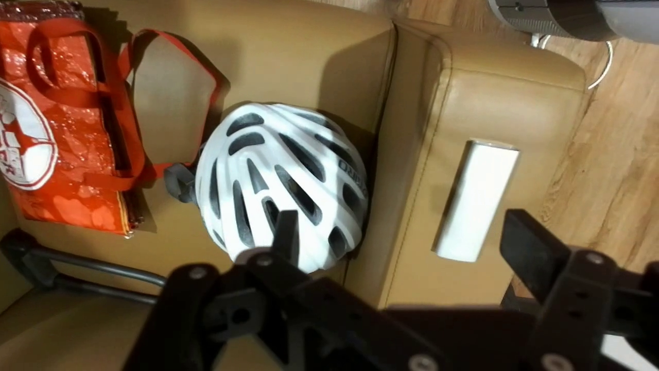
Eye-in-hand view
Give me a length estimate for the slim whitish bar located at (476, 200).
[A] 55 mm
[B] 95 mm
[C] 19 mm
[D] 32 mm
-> B
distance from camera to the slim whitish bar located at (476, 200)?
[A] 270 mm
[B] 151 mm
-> A
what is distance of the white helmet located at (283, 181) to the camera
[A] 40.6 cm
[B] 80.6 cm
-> A
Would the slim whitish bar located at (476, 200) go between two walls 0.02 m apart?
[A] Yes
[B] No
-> B
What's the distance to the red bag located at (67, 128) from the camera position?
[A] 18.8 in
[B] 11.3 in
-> A
